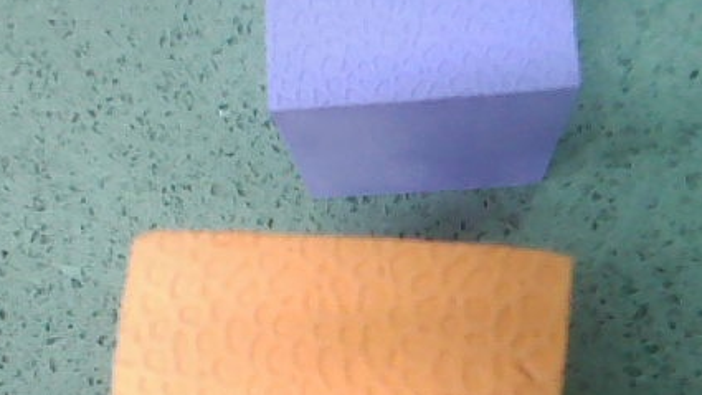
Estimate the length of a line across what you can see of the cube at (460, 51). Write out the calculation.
Physical size ≈ 6.0 cm
Endpoints: (268, 55), (577, 49)
Apparent size = √((577 − 268)² + (55 − 49)²) = 309 px
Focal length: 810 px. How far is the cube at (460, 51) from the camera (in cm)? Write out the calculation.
Distance from the camera = focal length × physical size ÷ apparent size = 810 × 6.0 ÷ 309 = 15.7 cm
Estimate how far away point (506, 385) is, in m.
0.099
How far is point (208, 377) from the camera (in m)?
0.101
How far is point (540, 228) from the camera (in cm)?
20.9
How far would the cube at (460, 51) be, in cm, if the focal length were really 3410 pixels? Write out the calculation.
Distance from the camera = focal length × physical size ÷ apparent size = 3410 × 6.0 ÷ 309 = 66.2 cm
